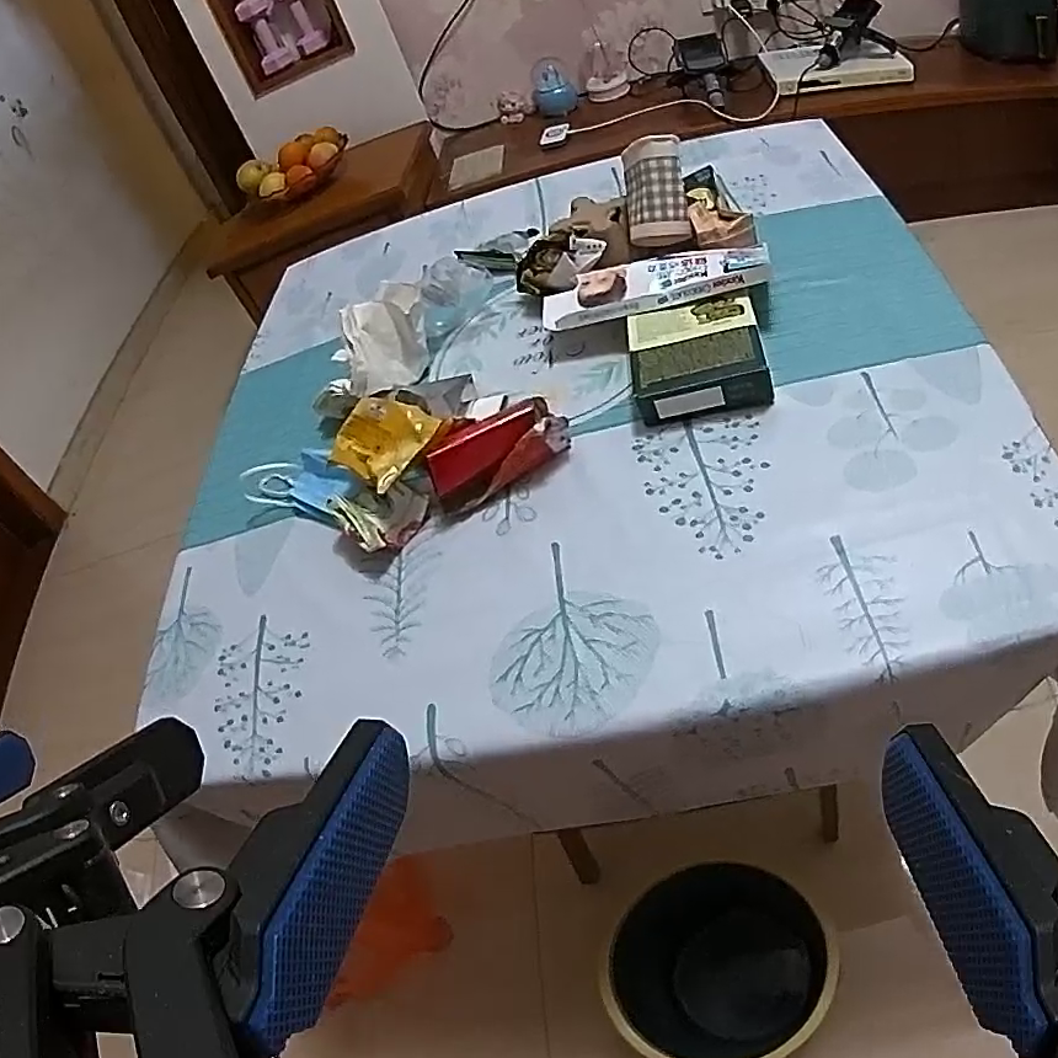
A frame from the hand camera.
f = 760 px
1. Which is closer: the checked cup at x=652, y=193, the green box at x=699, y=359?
Should be the green box.
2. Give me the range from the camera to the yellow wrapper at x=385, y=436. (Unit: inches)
Estimated at 19.3 in.
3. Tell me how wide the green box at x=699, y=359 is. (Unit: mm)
About 89 mm across.
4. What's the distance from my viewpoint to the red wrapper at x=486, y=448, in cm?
Somewhere near 47.8 cm.
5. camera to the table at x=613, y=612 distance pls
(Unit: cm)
Its depth is about 43.2 cm.
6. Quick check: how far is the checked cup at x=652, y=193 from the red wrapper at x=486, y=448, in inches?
~10.6 in
